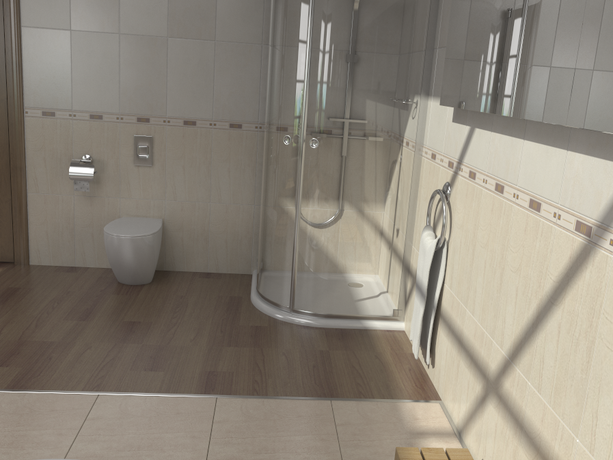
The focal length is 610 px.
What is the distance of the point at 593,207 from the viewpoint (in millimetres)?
1559

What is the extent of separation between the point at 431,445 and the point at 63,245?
9.51ft

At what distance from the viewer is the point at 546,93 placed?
167 centimetres

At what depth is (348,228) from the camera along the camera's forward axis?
3.37 m

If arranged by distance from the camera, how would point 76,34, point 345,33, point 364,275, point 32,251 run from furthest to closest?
1. point 32,251
2. point 76,34
3. point 364,275
4. point 345,33

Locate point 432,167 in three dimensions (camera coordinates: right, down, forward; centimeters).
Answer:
(64, -32, 307)

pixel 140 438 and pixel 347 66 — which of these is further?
pixel 347 66

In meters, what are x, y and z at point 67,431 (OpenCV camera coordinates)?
(-0.91, 0.77, 2.34)

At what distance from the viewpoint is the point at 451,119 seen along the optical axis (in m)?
2.80

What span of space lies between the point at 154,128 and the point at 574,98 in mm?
3039

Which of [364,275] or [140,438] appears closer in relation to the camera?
[140,438]

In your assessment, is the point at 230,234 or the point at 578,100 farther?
the point at 230,234

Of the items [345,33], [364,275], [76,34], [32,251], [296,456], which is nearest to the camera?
[296,456]

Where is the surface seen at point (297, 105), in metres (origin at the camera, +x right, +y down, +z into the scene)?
(-0.05, -0.68, 3.28)

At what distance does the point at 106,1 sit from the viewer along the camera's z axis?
3816 millimetres

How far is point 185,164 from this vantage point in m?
4.10

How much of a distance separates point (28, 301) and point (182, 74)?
66.6 inches

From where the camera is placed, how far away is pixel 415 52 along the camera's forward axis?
10.4 feet

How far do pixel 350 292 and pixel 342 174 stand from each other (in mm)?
680

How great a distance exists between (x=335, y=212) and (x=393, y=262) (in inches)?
17.7

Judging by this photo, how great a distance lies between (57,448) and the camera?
7.34ft

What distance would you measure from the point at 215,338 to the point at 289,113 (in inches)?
50.5

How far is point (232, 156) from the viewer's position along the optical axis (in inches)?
161
